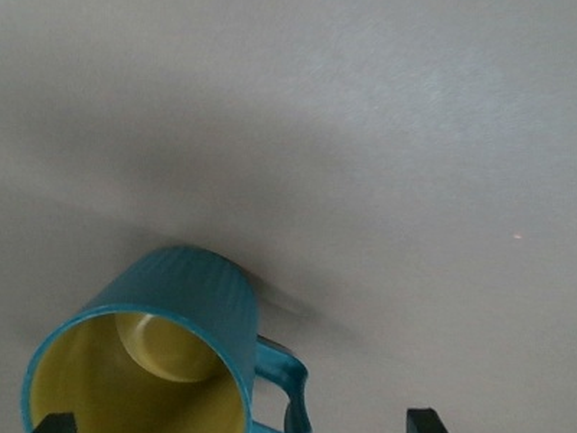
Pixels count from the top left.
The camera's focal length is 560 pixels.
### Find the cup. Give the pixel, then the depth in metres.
(160, 374), 0.284 meters

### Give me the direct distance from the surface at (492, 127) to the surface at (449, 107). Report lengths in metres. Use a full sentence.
The actual distance between the surface at (492, 127) and the surface at (449, 107) is close to 0.022 meters.

